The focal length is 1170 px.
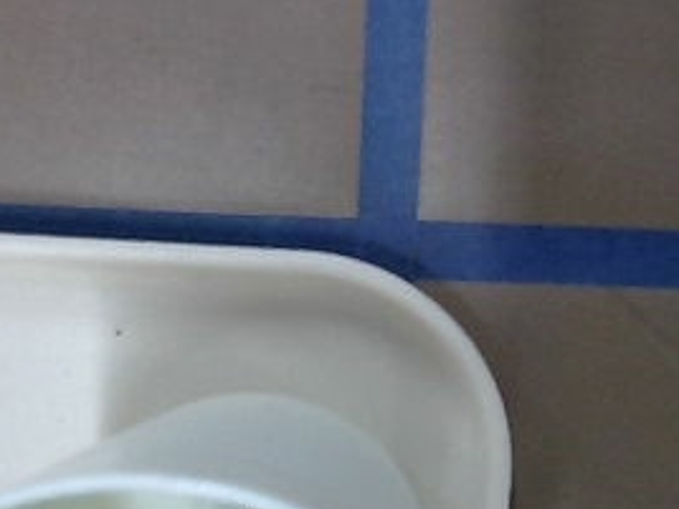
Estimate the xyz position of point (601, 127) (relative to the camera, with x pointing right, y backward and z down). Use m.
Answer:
(0.042, -0.187, -0.020)

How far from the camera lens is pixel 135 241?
0.638ft

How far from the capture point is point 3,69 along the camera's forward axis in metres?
0.19

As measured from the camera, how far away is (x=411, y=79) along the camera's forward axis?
0.19 meters

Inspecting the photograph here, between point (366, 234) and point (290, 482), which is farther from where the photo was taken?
point (366, 234)

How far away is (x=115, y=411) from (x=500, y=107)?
0.264ft

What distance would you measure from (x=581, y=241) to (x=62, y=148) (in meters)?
0.09

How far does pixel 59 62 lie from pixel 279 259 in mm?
47

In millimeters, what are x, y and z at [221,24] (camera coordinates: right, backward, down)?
(-18, -189, -36)

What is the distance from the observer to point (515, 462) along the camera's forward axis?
0.20 meters

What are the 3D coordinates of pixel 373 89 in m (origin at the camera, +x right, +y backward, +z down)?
(0.006, -0.189, -0.026)

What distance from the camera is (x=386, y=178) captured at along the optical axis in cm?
19.1

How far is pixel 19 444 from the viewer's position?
19.8cm

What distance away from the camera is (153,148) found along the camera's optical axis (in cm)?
19.2

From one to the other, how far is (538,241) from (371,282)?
0.03m

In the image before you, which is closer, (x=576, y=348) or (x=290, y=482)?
(x=290, y=482)

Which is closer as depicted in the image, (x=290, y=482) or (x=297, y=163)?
(x=290, y=482)

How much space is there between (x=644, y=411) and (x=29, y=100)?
11.2 centimetres

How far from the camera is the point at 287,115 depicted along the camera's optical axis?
0.19 m

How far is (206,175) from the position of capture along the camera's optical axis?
19.2 cm

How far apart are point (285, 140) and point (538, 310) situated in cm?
5.0
